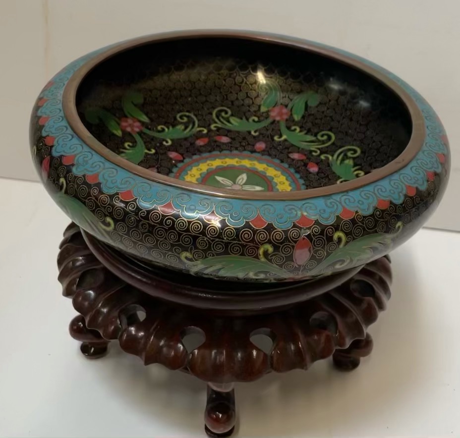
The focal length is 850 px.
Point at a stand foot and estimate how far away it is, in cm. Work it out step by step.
Location: (88, 339)
Edges: (72, 319), (103, 356)
Span in the image = sqrt((103 - 72)**2 + (356 - 319)**2) = 48 px
Physical span ~ 3.0 cm
Distance from the camera = focal length * physical span / span in the image = 850 * 3.0 / 48 = 53.1 cm
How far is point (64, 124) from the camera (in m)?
0.46
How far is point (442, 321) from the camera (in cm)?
60.3
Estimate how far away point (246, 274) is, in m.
0.42
